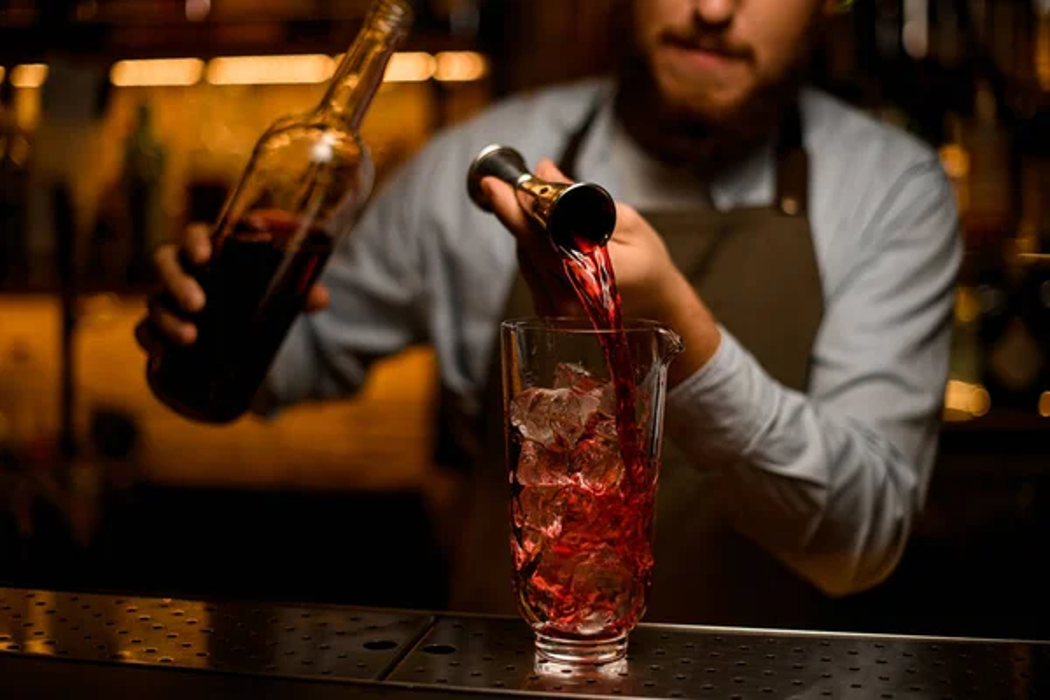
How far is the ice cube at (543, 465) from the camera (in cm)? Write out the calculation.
Endpoints: (511, 469), (569, 468)
True size ≈ 4.1 cm
Size in the image = √((569 − 511)² + (469 − 468)²) = 58 px
Focal length ≈ 1330 px
Depth = focal length × true size ÷ size in the image = 1330 × 4.1 ÷ 58 = 94.0 cm
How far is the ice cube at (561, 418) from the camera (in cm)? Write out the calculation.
Endpoints: (509, 409), (600, 409)
True size ≈ 6.4 cm
Size in the image = 600 − 509 = 91 px
Depth = focal length × true size ÷ size in the image = 1330 × 6.4 ÷ 91 = 93.5 cm
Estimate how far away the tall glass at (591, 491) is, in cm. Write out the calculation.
Endpoints: (589, 322), (589, 664)
True size ≈ 24.3 cm
Size in the image = 664 − 322 = 342 px
Depth = focal length × true size ÷ size in the image = 1330 × 24.3 ÷ 342 = 94.5 cm
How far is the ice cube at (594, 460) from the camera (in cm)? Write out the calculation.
Endpoints: (597, 435), (597, 494)
True size ≈ 4.1 cm
Size in the image = 494 − 435 = 59 px
Depth = focal length × true size ÷ size in the image = 1330 × 4.1 ÷ 59 = 92.4 cm
